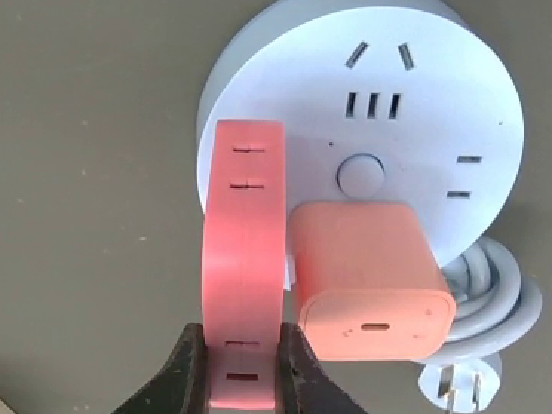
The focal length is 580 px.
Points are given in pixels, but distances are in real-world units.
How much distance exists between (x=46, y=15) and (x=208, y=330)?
0.110 m

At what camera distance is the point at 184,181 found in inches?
8.24

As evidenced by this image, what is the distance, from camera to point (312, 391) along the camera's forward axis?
9.7 centimetres

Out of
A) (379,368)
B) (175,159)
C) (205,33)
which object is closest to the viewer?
(205,33)

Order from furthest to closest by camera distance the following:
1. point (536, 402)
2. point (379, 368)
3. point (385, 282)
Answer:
1. point (536, 402)
2. point (379, 368)
3. point (385, 282)

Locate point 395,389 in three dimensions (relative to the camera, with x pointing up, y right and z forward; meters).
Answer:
(-0.093, 0.061, 0.290)

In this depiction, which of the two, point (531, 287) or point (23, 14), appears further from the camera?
point (531, 287)

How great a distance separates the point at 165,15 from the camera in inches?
6.95

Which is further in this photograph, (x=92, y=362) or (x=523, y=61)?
(x=92, y=362)

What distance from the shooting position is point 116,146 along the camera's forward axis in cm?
19.9

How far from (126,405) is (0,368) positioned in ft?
0.645

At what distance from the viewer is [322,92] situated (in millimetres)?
165

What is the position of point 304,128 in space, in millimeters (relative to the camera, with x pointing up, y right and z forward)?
(22, 8, 170)

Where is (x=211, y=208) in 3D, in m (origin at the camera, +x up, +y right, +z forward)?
(0.000, -0.013, 0.119)

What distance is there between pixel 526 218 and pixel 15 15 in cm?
19.6

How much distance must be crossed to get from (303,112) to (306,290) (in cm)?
5.0

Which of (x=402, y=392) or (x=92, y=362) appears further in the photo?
(x=402, y=392)

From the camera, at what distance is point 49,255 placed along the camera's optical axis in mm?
221

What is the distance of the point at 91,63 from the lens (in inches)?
7.17

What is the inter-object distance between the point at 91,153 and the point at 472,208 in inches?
5.05

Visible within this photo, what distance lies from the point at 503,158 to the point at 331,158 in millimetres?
53

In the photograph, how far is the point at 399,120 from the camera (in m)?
0.171

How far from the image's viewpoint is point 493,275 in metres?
0.215
